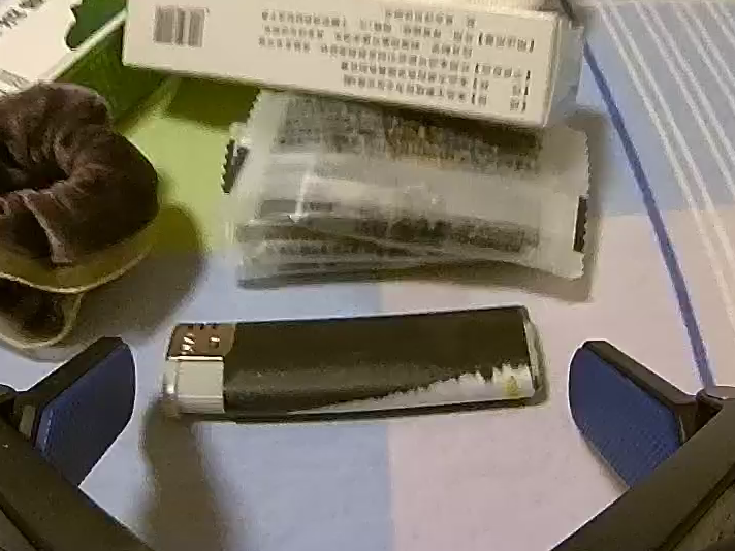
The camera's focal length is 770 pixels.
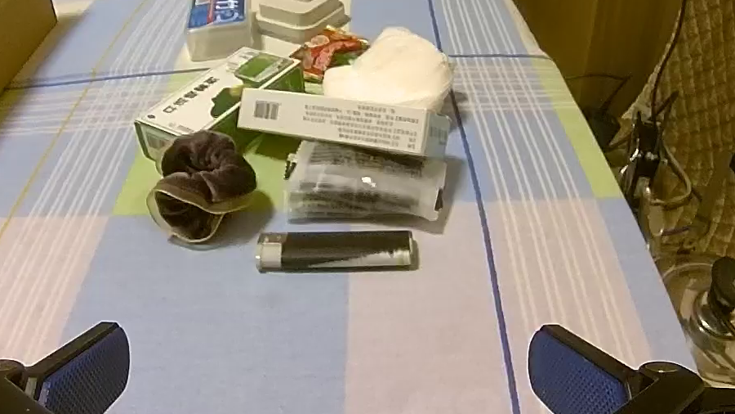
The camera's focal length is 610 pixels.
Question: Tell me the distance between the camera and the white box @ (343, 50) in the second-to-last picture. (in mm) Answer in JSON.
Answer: {"answer_mm": 193}

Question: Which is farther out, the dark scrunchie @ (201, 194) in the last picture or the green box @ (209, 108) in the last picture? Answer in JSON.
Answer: {"answer": "green box"}

